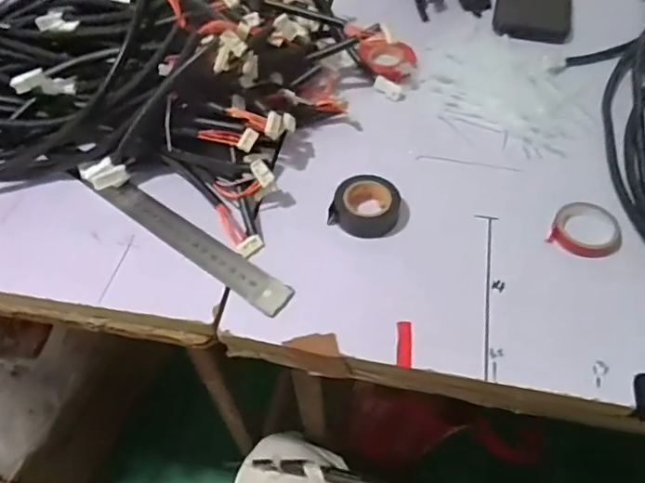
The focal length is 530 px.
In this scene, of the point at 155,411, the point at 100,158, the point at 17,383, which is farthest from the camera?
the point at 155,411

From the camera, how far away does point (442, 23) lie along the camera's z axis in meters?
0.577

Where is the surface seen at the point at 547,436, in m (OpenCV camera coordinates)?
(0.388, 0.335, 0.916)

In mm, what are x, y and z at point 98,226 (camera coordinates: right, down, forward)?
(-176, -12, 419)

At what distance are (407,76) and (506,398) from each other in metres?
0.315

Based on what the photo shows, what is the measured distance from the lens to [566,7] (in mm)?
563

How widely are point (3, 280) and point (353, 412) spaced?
0.588m

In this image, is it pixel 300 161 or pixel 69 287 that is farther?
pixel 300 161

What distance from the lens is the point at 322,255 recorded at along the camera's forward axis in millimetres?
479

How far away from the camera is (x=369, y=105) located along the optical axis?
1.640 ft

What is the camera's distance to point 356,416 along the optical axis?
85.5 cm

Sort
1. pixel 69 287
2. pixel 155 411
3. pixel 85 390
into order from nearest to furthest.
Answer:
pixel 69 287, pixel 85 390, pixel 155 411

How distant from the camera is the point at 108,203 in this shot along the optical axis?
433 mm

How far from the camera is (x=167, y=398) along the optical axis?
1063mm

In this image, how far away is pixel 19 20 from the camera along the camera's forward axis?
19.75 inches

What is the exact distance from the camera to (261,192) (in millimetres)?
437

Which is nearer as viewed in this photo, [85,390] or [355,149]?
[355,149]

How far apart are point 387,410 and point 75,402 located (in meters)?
0.550

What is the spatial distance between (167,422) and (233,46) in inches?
34.46

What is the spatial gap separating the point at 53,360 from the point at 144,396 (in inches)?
8.04

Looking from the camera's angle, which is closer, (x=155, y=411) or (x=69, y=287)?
(x=69, y=287)

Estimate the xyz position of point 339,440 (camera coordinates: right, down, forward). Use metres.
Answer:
(0.027, 0.318, 0.851)

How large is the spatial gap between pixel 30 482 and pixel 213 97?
0.831 metres
